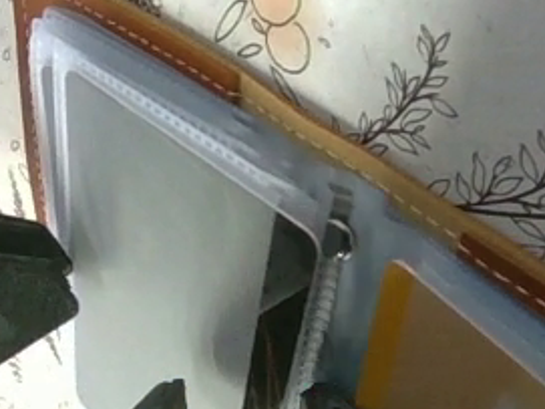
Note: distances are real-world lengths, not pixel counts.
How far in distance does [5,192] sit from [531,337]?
0.160 metres

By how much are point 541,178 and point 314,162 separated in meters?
0.034

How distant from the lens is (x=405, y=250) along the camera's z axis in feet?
0.376

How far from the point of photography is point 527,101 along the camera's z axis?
0.100m

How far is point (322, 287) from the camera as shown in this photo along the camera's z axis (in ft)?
0.409

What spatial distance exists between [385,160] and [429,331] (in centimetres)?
2.4

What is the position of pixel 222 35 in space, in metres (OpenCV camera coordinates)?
(-0.008, -0.025, 0.136)

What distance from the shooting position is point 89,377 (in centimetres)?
20.9

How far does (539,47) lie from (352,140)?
3.3cm

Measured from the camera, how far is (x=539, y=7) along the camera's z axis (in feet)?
0.310

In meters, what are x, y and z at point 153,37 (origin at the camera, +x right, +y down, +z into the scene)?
(-0.020, -0.027, 0.147)

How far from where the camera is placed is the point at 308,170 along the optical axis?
123 mm

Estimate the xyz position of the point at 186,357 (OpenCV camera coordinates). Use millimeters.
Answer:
(-16, 29, 163)

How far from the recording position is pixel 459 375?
0.360 ft

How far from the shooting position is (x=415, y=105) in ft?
0.367

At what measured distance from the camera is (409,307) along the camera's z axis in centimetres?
11.3
